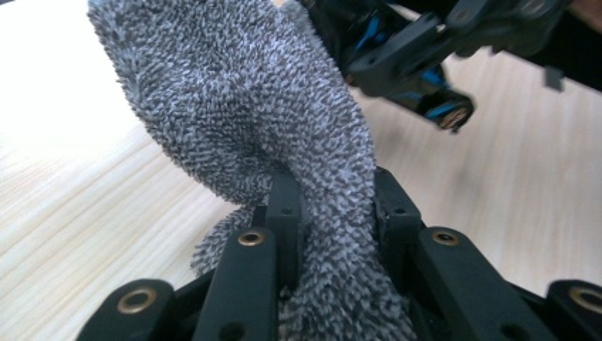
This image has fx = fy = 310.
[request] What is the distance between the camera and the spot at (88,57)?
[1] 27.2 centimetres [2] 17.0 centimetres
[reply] 1
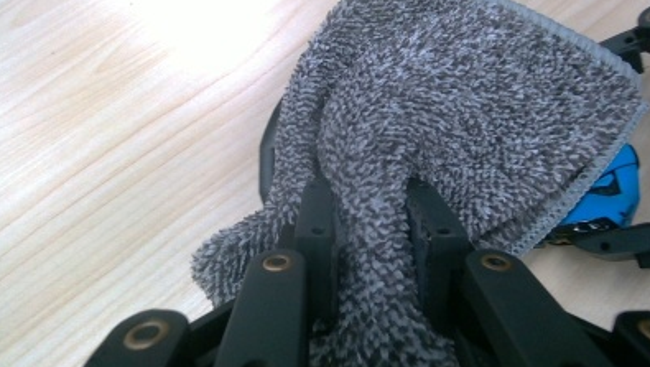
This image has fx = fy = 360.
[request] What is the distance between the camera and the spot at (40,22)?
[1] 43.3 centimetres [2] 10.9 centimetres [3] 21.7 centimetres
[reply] 3
